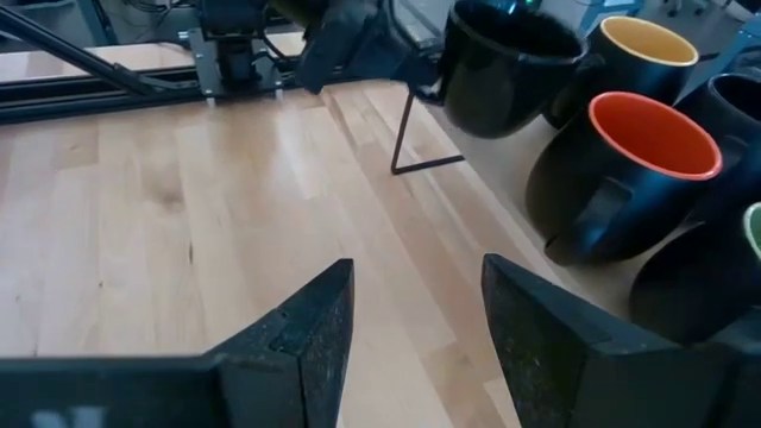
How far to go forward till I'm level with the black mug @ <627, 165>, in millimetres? About 135 mm.
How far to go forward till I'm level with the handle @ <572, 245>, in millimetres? About 150 mm.
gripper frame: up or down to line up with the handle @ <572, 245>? Down.
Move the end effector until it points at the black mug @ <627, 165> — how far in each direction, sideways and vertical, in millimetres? Right: 141 mm, up: 1 mm.
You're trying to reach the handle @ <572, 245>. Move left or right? Right.
